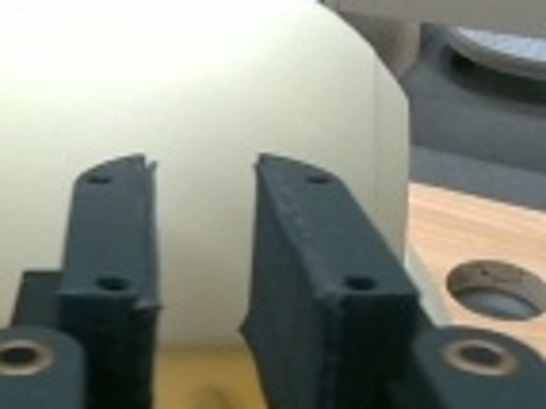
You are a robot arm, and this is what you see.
Input: How far is pixel (509, 21) from me, looking through this camera?
Output: roughly 1.484 m
Input: Depth reading at pixel (330, 43)?
Output: roughly 0.144 m
Input: For this image, determine the depth of pixel (223, 158).
Output: roughly 0.125 m
Input: From this vantage point, how far off is pixel (40, 89)?
Output: roughly 0.133 m
Input: What is the distance between pixel (509, 21) and pixel (330, 43), measured point to point?
Output: roughly 1.423 m
Input: distance camera pixel (540, 51)
Output: roughly 1.927 m
